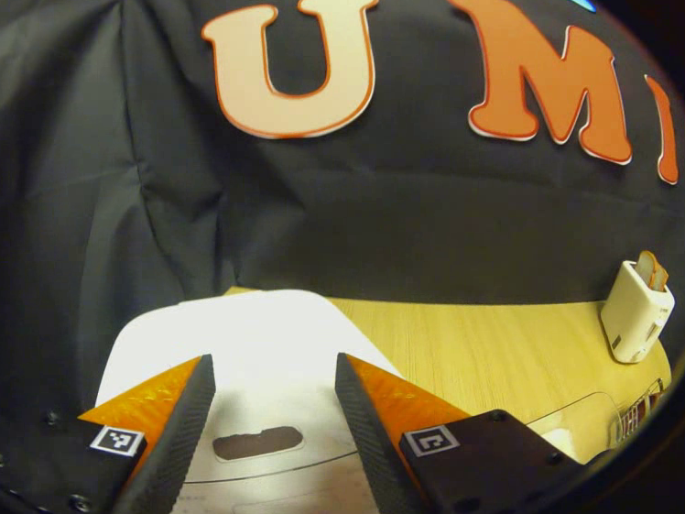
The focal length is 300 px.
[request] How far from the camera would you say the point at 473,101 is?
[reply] I'd say 299 mm.
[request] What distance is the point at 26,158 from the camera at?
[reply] Estimated at 250 mm.
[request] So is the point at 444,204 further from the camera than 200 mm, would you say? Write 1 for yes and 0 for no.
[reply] 1
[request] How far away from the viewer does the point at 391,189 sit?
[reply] It's roughly 389 mm from the lens.
